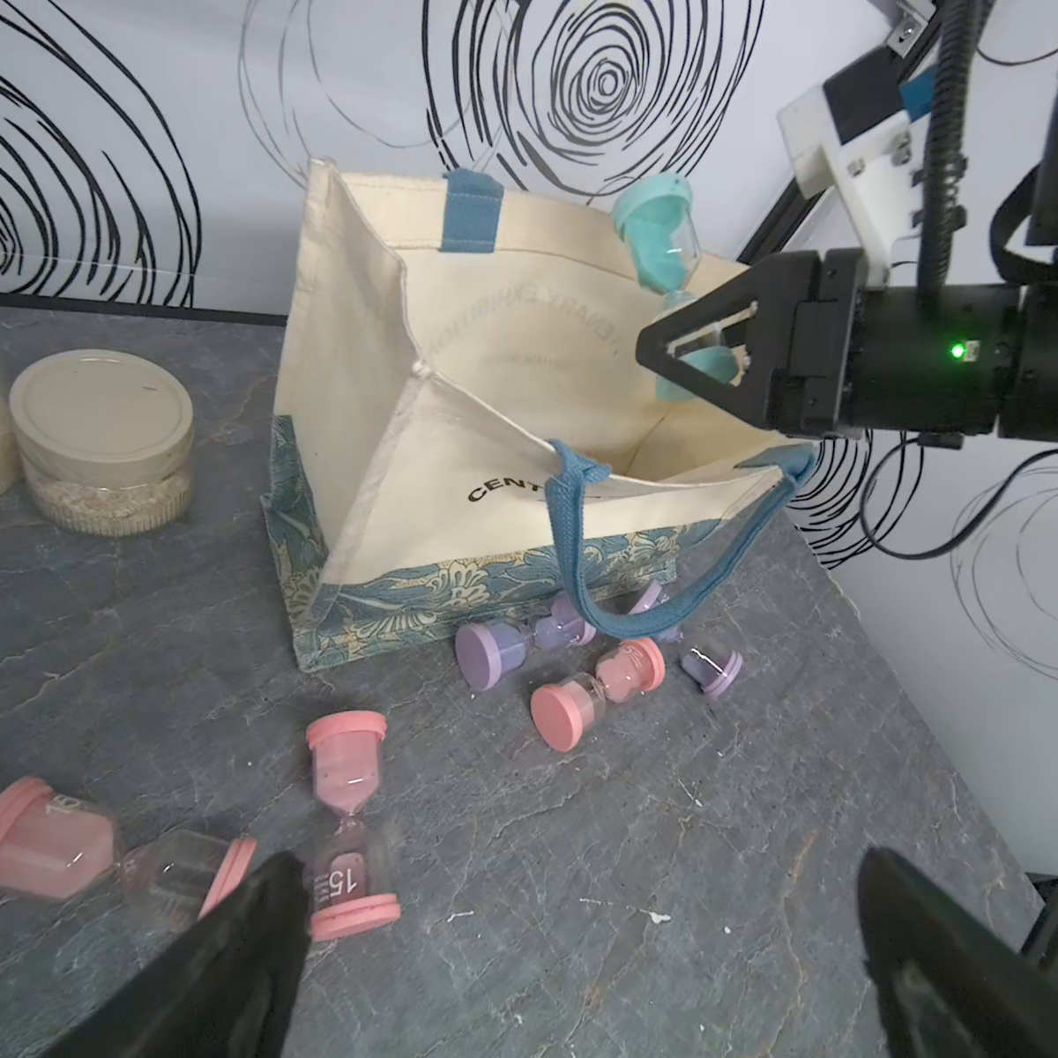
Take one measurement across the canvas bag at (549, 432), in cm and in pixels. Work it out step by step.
True size ≈ 31.9 cm
Edge pixels: (274, 413), (808, 451)
Size in the image = sqrt((808 - 274)^2 + (451 - 413)^2) = 535 px
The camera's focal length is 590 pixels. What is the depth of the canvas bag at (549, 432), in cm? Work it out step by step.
Depth = focal length * true size / size in the image = 590 * 31.9 / 535 = 35.2 cm
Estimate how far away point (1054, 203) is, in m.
0.199
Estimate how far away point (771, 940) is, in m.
0.416
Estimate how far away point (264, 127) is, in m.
0.438
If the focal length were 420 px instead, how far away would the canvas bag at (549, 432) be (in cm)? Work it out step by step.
Depth = focal length * true size / size in the image = 420 * 31.9 / 535 = 25.0 cm
